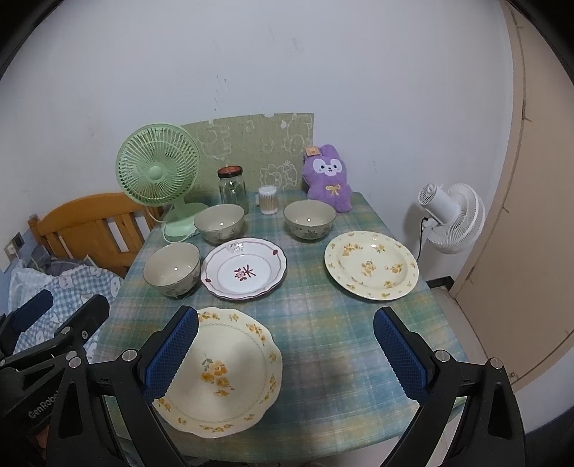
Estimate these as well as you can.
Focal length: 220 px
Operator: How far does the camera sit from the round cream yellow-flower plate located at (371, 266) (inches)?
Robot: approx. 18.2 in
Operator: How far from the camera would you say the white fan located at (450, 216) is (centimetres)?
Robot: approx. 63.3 cm
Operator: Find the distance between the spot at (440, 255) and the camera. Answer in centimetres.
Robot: approx. 107.9 cm
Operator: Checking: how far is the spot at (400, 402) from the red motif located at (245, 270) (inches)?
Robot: approx. 15.2 in
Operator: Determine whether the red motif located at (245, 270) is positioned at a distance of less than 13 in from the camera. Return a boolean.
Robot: false
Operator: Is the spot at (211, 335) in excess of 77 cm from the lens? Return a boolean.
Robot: false
